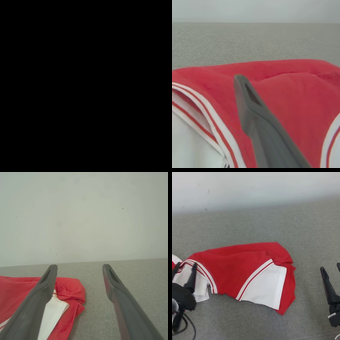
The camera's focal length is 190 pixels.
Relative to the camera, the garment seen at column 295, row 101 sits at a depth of 8.9in.
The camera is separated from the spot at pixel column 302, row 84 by 9.6in.
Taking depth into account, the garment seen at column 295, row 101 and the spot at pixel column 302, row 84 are 1.0in apart.
